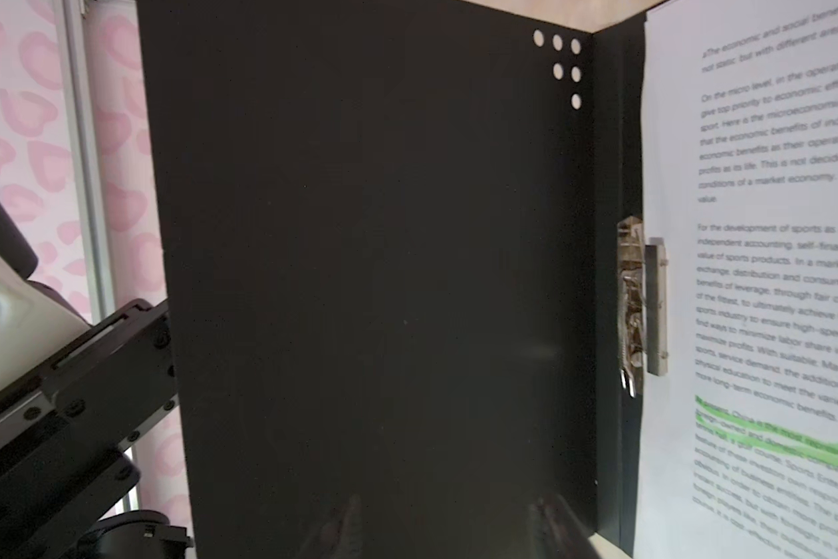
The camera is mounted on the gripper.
Question: In the direction the gripper is pointing, how far off is the black cover located at 374,140? In cm, please. Leave out the unit.
Answer: 12.9

Question: In the direction the gripper is pointing, how far off is the metal clip located at 631,226? In cm, please. Leave out the unit.
Answer: 18.1

Question: Would the jaws have to travel up or down in the wrist-cam image to be aimed directly at the black cover located at 374,140?
Answer: up

Question: Is the metal clip located at 631,226 sitting left or right of the fingertips?
Answer: right

Question: The black cover located at 374,140, left of the hand or right of it?
Answer: left

